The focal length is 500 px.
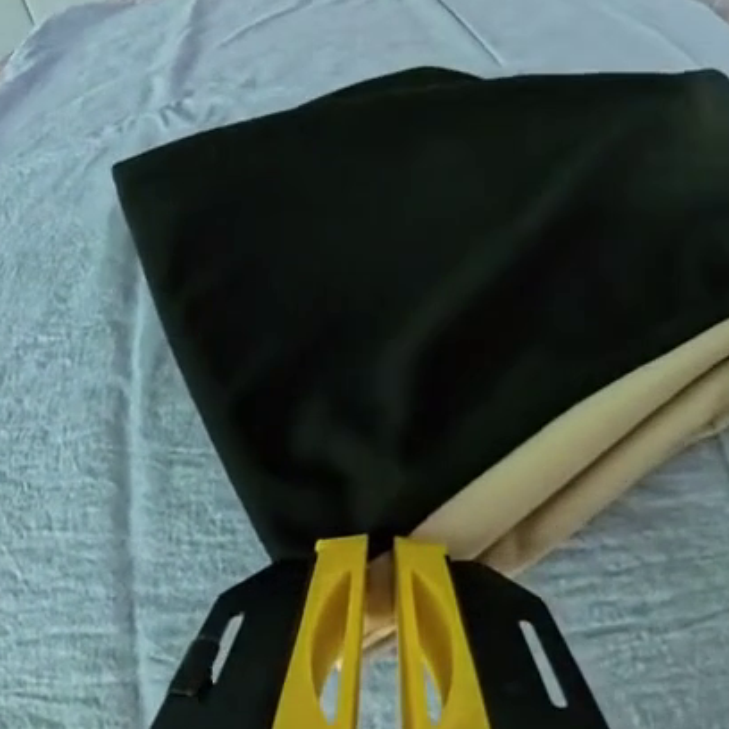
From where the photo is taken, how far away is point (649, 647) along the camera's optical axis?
0.181 m

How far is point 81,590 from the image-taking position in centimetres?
20.5

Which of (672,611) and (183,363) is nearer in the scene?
(672,611)

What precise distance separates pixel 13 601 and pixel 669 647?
0.329m

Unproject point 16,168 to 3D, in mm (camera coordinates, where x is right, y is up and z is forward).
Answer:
(-334, 225, 439)

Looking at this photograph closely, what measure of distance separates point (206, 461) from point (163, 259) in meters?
0.133

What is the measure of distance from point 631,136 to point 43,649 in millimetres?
506

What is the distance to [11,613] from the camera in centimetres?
19.9

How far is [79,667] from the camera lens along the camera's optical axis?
183 mm

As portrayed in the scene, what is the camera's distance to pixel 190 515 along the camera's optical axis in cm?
22.6

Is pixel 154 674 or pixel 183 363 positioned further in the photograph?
pixel 183 363

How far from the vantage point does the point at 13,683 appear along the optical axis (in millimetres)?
178

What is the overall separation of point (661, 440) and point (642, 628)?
0.288 ft

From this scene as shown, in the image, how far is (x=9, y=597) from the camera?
0.204 m

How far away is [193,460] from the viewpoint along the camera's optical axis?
0.801ft

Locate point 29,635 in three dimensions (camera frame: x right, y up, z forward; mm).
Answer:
(-170, -117, 192)

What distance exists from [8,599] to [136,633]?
0.270 ft

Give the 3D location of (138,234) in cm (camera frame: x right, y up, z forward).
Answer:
(-14.1, 9.1, 31.4)

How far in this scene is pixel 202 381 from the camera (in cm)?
25.8

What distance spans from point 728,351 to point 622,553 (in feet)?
0.402
